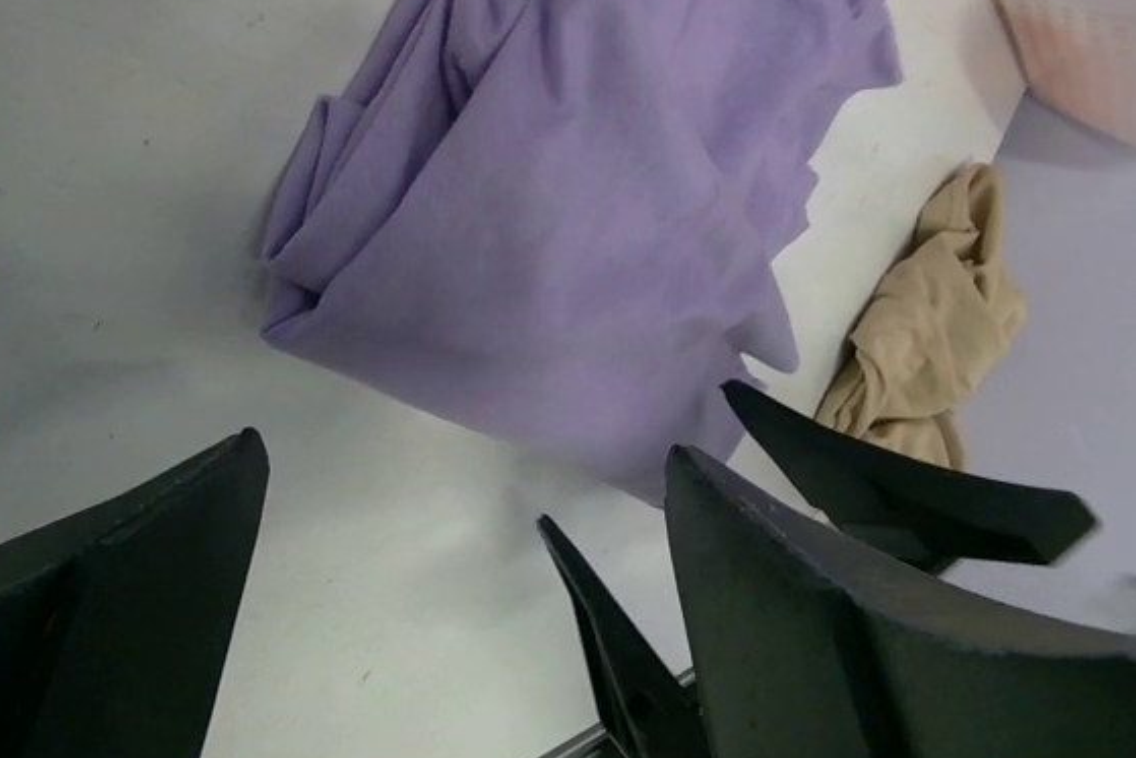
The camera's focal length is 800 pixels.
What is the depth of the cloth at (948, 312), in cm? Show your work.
True size ≈ 9.6 cm
Edges: (881, 285), (1010, 338)
Apparent size = √((1010 − 881)² + (338 − 285)²) = 139 px
Distance from the camera = focal length × true size ÷ apparent size = 800 × 9.6 ÷ 139 = 55.3 cm
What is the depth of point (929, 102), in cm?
47.5
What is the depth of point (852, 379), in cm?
53.6
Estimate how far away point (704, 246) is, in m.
0.240
